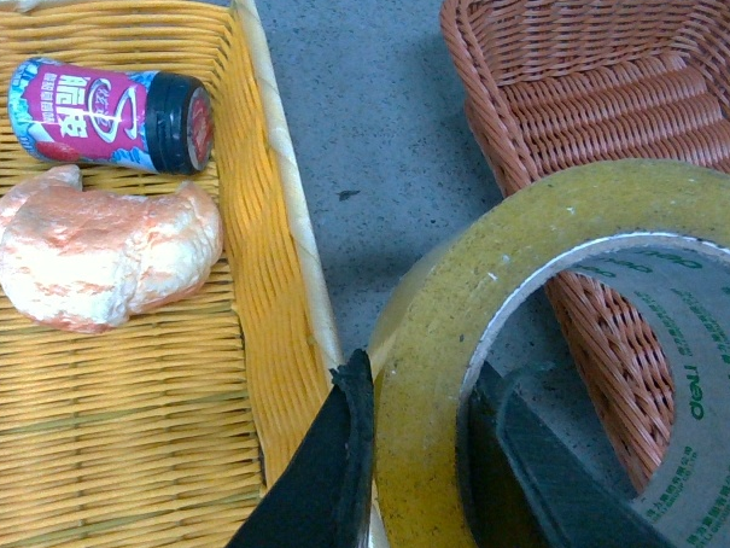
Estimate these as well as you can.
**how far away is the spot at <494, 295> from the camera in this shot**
About 84 mm.

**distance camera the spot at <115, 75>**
About 220 mm.

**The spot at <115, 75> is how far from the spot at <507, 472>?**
About 234 mm.

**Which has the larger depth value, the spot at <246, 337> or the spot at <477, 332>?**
The spot at <246, 337>.

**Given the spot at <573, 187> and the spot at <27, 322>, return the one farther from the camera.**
The spot at <27, 322>.

